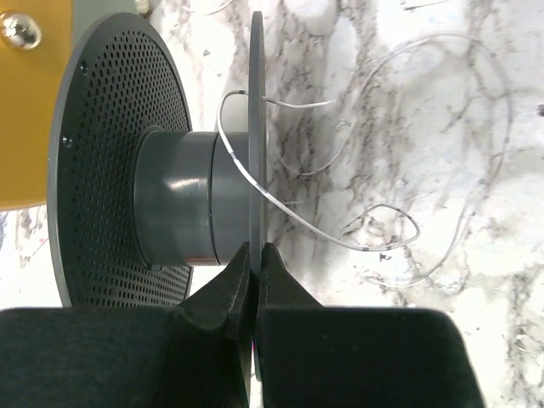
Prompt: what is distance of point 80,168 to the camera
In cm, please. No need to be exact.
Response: ~12 centimetres

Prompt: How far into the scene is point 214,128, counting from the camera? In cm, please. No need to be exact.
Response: ~32 centimetres

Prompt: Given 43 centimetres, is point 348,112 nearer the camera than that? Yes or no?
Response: Yes

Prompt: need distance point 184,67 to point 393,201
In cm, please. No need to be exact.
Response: ~23 centimetres

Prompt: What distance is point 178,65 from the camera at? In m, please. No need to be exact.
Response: ~0.32 metres

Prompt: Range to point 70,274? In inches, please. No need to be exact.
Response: ~4 inches

